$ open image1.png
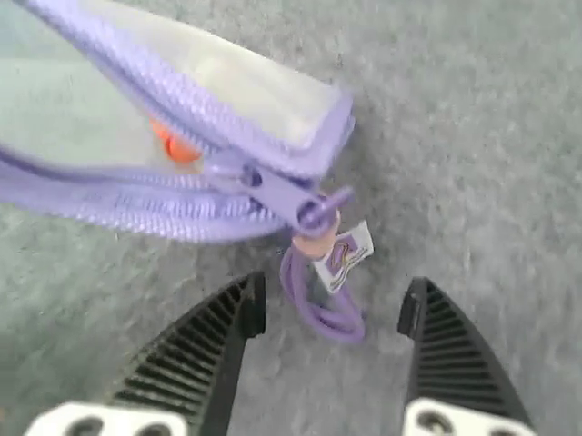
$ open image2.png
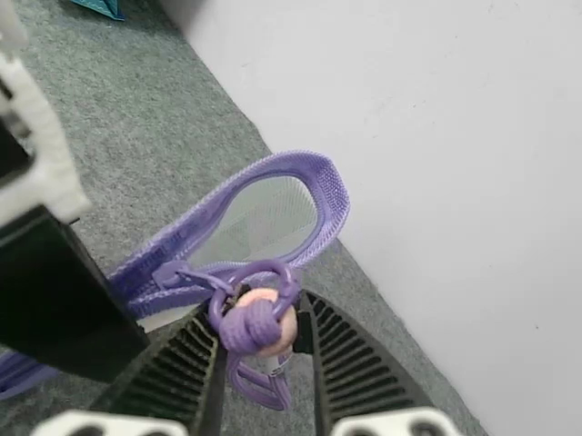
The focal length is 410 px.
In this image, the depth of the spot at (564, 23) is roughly 36 centimetres.
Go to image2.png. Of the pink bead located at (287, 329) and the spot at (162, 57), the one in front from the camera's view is the pink bead located at (287, 329).
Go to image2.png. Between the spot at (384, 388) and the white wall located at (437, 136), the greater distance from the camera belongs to the white wall located at (437, 136).
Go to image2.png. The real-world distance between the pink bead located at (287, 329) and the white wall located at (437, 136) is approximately 38 centimetres.
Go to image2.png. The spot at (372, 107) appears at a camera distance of 48 centimetres.
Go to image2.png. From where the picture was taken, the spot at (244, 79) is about 57 centimetres away.
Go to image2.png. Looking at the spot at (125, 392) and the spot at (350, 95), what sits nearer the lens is the spot at (125, 392).
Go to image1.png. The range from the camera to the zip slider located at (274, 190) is 10 centimetres.
